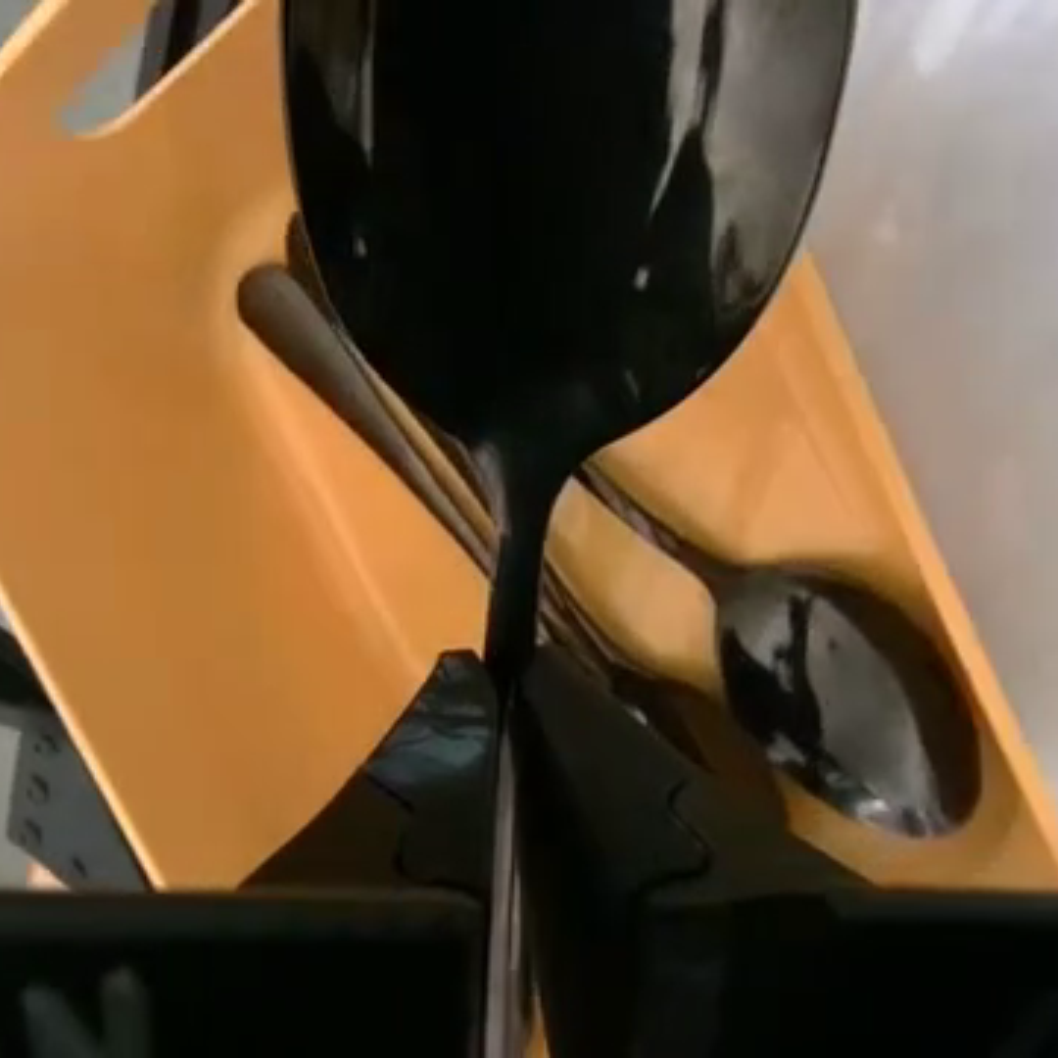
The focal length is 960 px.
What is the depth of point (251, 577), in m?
0.208
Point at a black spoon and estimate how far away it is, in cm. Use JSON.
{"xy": [836, 674], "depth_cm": 16.1}
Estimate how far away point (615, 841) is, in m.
0.067
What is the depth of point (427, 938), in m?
0.035
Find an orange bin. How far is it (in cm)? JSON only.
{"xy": [230, 577], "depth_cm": 20.4}
